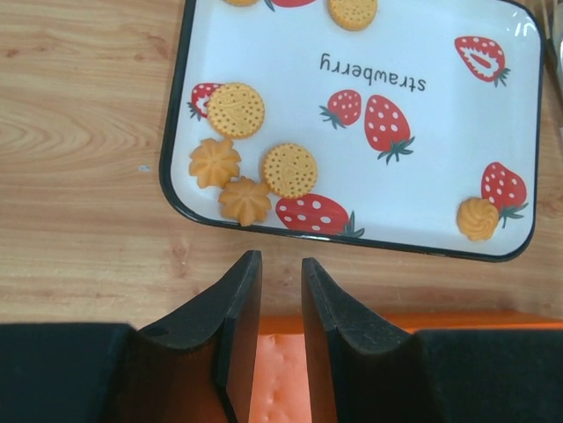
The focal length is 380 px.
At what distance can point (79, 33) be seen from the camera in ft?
1.02

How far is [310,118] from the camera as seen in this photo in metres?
0.34

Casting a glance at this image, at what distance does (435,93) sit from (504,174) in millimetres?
107

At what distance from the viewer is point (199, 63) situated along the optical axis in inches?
12.84

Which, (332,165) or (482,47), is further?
(482,47)

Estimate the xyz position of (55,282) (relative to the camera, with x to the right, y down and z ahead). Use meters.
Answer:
(-0.175, 0.055, 0.291)

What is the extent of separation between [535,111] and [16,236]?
49.6 centimetres

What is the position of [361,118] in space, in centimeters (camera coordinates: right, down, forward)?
(7.5, -8.6, 35.5)

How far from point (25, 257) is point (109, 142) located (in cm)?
11.0

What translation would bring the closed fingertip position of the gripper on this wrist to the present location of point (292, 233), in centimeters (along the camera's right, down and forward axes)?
(1.0, -0.2, 17.2)

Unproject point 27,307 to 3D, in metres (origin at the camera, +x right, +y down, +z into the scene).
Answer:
(-0.194, 0.074, 0.286)

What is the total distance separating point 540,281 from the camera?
38.5cm

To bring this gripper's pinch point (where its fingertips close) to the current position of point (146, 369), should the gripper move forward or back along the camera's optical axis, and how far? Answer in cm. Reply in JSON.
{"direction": "back", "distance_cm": 11.0}

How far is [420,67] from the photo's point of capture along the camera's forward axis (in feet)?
1.22

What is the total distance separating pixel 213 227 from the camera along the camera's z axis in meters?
0.32

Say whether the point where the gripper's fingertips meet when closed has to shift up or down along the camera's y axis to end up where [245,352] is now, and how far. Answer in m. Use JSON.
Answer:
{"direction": "down", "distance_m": 0.018}

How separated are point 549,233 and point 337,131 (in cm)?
25.1

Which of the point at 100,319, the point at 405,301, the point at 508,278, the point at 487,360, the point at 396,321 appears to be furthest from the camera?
the point at 508,278

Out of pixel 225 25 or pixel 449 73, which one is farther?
pixel 449 73

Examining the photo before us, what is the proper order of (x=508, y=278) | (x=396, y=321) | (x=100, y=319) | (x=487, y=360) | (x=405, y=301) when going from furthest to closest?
1. (x=508, y=278)
2. (x=405, y=301)
3. (x=396, y=321)
4. (x=100, y=319)
5. (x=487, y=360)

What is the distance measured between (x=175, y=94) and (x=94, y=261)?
0.493 ft

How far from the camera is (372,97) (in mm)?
359

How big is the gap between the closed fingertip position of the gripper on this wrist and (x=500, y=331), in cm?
11.8

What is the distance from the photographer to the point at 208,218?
0.31m

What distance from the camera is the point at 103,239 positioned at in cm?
30.2

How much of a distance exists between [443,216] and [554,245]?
5.38 inches

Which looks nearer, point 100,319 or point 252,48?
point 100,319
